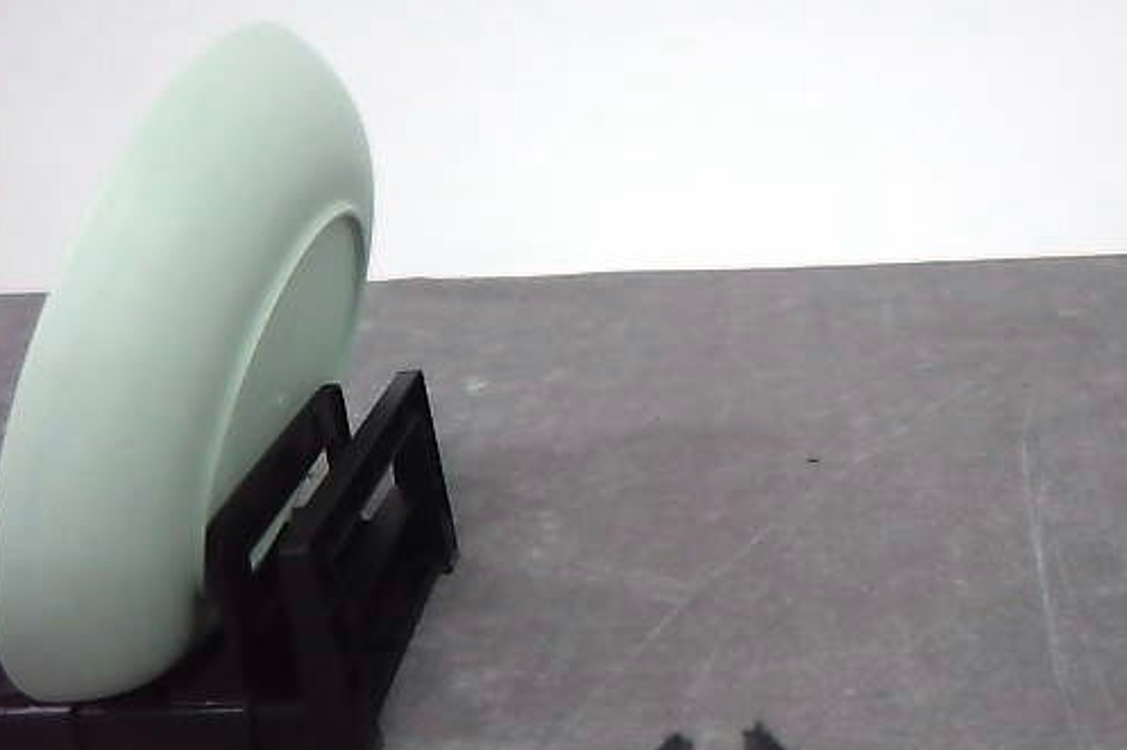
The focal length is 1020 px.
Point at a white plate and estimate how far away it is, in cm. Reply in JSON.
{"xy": [200, 316], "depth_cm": 22.5}
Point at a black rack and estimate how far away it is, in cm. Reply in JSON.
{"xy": [284, 685], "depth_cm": 29.8}
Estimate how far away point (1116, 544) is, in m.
0.392
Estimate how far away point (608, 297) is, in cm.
65.9
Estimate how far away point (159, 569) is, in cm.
24.7
